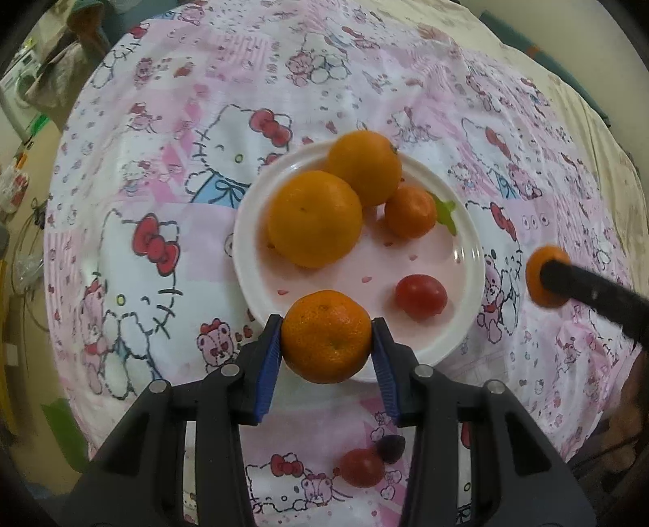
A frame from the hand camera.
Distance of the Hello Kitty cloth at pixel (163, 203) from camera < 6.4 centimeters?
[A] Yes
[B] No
[B]

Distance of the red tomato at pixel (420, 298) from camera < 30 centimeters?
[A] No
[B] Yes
[B]

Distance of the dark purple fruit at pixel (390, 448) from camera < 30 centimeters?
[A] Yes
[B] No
[A]

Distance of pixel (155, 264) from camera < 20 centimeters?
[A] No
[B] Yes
[B]

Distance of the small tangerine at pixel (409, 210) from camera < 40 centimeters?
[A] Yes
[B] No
[A]

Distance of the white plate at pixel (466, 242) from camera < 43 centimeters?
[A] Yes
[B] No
[A]

